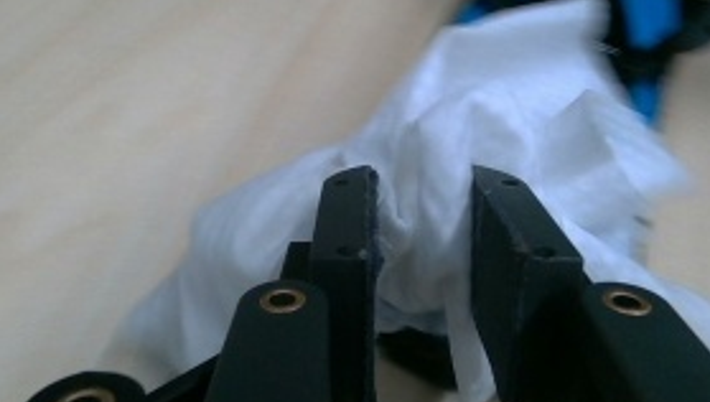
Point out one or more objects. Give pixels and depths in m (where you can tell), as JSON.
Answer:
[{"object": "wipe", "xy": [494, 113]}, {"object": "car", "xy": [650, 11], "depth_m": 0.164}]

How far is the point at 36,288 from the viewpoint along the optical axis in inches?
4.92

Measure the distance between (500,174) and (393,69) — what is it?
89mm

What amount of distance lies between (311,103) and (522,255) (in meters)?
0.105

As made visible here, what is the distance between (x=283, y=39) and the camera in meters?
0.175

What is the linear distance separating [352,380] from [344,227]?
0.021 meters

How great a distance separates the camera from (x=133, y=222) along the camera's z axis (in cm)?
13.6

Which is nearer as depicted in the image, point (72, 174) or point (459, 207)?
point (459, 207)

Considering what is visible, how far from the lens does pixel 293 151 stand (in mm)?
153

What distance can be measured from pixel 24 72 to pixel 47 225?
5.2 cm

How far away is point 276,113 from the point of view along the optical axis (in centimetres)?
15.9

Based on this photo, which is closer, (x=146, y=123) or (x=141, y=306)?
(x=141, y=306)

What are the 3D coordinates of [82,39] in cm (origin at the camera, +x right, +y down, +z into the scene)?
(-8.2, -4.9, 16.5)

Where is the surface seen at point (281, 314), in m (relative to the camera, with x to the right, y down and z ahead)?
(-0.009, 0.013, 0.066)

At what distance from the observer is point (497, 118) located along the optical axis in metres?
0.098

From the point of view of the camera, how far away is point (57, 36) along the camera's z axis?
164 millimetres

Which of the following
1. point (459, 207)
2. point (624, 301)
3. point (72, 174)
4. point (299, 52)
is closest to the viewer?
point (624, 301)

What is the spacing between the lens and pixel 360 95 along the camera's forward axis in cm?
16.6
